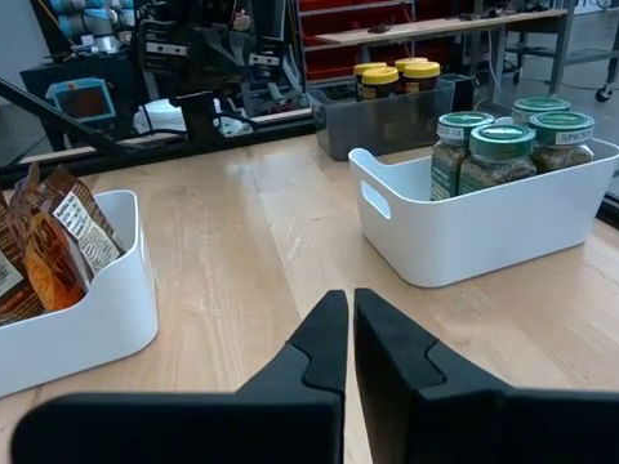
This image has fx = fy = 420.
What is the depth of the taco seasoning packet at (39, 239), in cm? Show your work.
Physical size ≈ 2.9 cm
Edges: (21, 247), (62, 231)
Size in the image = √((62 - 21)² + (247 - 231)²) = 44 px
Distance from the camera = focal length × physical size / size in the image = 420 × 2.9 / 44 = 27.7 cm
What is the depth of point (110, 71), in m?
2.42
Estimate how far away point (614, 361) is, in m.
0.25
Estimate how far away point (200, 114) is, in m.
0.68
